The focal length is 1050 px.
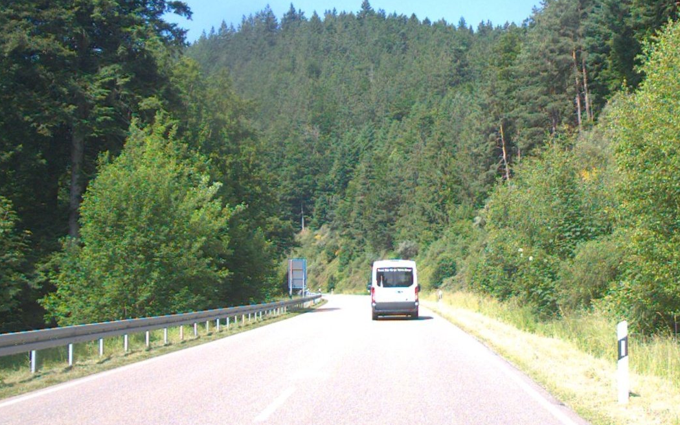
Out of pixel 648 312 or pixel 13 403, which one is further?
pixel 648 312

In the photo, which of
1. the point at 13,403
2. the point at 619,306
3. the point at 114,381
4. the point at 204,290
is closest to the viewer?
the point at 13,403

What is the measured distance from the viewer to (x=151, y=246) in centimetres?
4099

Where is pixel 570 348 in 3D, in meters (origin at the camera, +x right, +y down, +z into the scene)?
(5.40, 3.03, 24.08)

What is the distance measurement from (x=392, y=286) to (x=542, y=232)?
884 centimetres

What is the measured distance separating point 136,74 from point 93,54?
3206 millimetres

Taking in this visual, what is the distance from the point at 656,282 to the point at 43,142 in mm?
39122

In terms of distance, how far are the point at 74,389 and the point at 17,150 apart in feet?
106

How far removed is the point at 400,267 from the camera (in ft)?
143

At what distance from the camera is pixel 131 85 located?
50.9 meters

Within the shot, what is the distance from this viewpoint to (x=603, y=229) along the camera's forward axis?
37.2m

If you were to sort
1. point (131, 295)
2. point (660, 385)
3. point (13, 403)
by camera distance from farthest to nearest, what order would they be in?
point (131, 295) > point (660, 385) > point (13, 403)

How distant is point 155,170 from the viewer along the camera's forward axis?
4248 cm

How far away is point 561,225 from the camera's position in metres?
34.9

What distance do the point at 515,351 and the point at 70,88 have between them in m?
32.0

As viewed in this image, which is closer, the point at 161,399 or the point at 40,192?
the point at 161,399

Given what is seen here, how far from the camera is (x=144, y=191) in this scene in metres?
40.4

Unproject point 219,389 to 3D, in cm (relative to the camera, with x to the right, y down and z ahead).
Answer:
(-179, 250, 1565)

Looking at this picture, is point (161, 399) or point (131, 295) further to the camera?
point (131, 295)

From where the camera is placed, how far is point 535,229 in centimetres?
3784

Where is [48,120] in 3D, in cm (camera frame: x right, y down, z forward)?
(-1273, -381, 4749)

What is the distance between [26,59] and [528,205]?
24568 mm

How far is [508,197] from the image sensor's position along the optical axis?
126 feet
